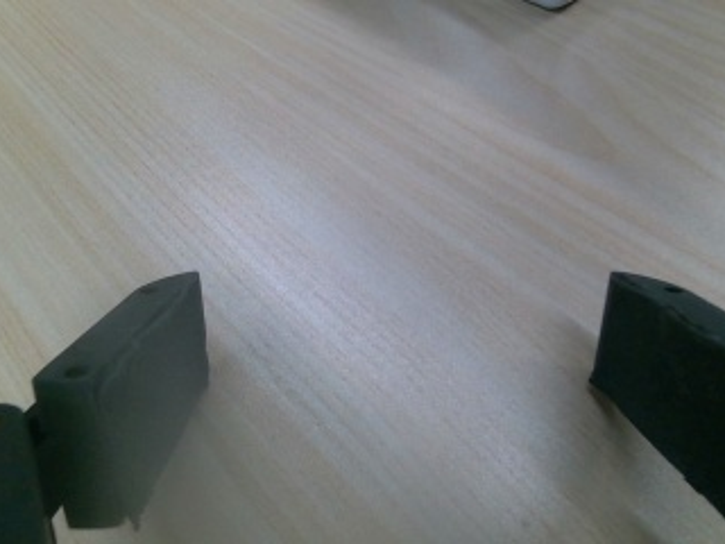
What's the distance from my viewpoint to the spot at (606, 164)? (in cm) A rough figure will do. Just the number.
15
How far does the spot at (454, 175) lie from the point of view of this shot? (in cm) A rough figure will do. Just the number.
14
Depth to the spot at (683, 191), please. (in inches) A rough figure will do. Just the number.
6
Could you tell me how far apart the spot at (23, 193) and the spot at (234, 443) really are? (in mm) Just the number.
99
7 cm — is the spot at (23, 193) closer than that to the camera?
No.
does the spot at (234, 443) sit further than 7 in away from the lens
No.
